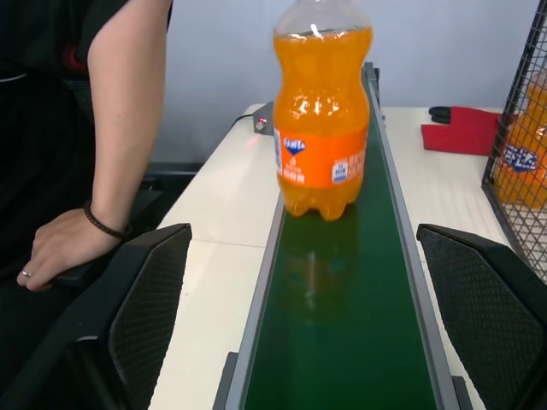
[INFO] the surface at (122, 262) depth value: 7.1 centimeters.
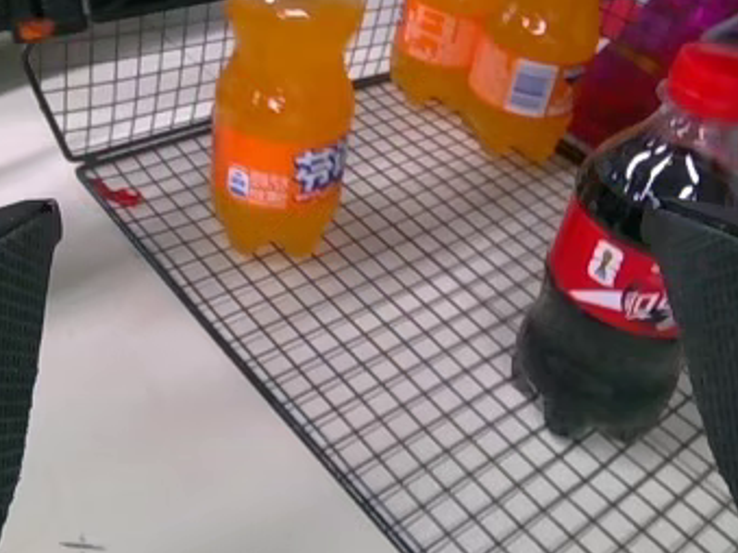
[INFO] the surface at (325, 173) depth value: 36.7 centimeters.
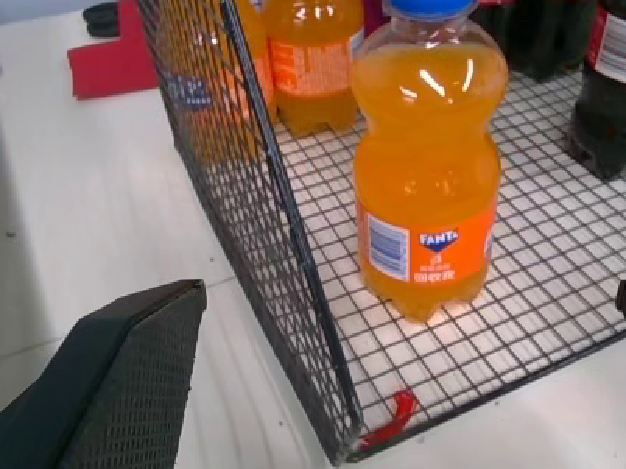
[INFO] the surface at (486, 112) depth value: 22.5 centimeters.
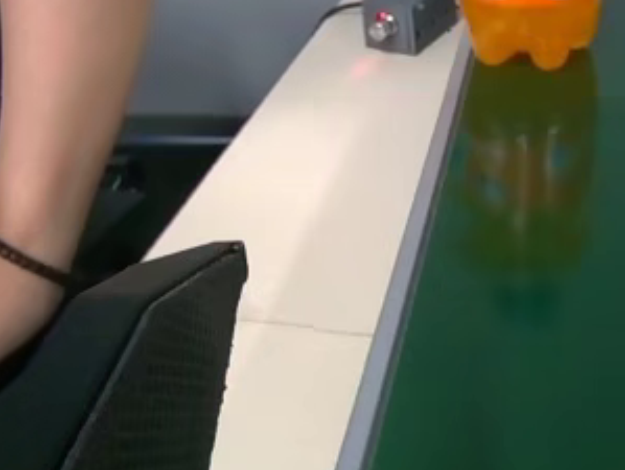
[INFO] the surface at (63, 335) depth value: 7.8 centimeters.
